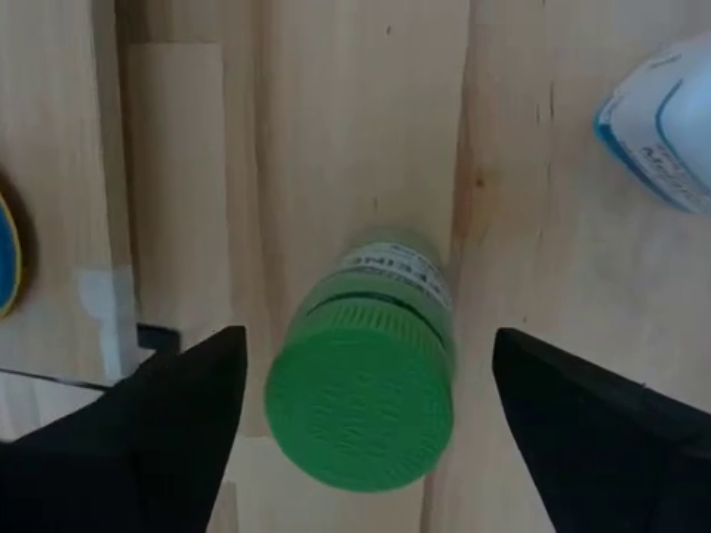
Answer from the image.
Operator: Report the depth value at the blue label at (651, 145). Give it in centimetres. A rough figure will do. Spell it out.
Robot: thirteen centimetres
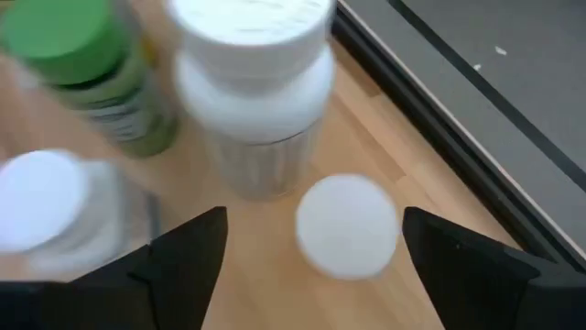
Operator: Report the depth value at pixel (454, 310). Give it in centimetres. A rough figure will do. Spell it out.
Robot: eight centimetres
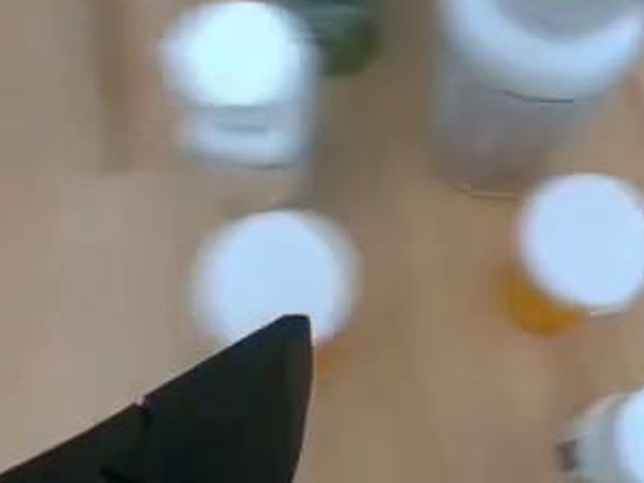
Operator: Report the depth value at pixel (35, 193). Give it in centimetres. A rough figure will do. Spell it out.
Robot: thirty-five centimetres
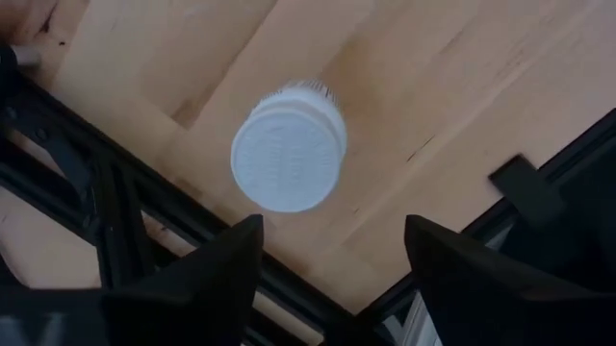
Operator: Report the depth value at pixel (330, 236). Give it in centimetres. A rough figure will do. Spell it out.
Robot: twenty-five centimetres
